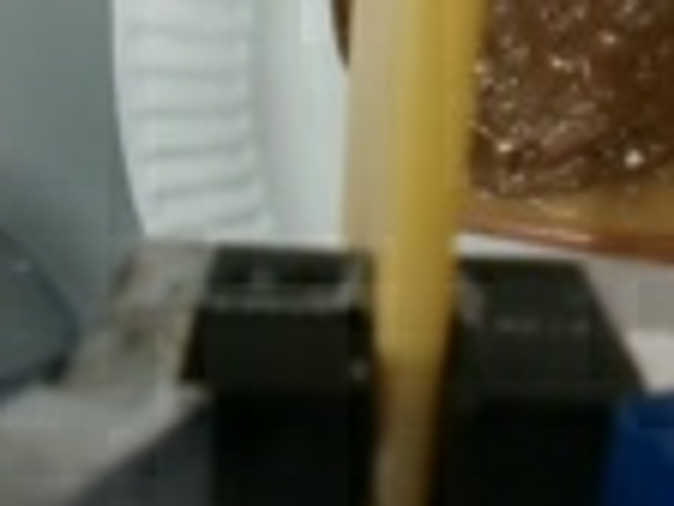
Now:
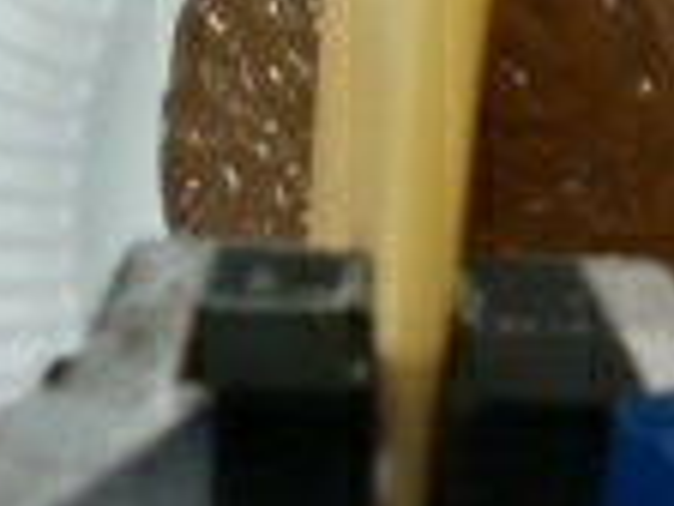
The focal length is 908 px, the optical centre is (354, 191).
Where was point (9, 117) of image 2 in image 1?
[188, 8]
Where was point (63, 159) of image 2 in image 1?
[234, 38]
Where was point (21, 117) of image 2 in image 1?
[198, 6]
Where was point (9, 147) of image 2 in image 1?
[190, 34]
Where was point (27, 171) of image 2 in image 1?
[206, 52]
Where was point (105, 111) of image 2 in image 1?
out of view
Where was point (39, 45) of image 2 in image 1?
out of view
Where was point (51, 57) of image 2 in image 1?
out of view
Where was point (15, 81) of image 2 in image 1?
out of view
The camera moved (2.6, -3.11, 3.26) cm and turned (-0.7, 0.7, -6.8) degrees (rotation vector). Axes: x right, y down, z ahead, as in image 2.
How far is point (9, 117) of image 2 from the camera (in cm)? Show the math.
In image 1: (188, 8)
Lens distortion: small
Without the rotation = (188, 8) rotated by (0.7, -0.7, 6.8) degrees = (200, -23)
Parallax in x = 200 - 9 = 191 px
Pixels from centre = 200 - 354 = -154 px
Depth = (focal length × move right - pixels from centre × move ahead) / parallax = (908 × 2.6 - (-154) × 3.26) / 191 = (2360.8 - (-502.04)) / 191 = 2862.84 / 191 = 15.0 cm
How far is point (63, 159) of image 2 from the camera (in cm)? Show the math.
In image 1: (234, 38)
Lens distortion: small
Without the rotation = (234, 38) rotated by (0.7, -0.7, 6.8) degrees = (242, 12)
Parallax in x = 242 - 63 = 179 px
Pixels from centre = 242 - 354 = -112 px
Depth = (focal length × move right - pixels from centre × move ahead) / parallax = (908 × 2.6 - (-112) × 3.26) / 179 = (2360.8 - (-365.12)) / 179 = 2725.92 / 179 = 15.2 cm
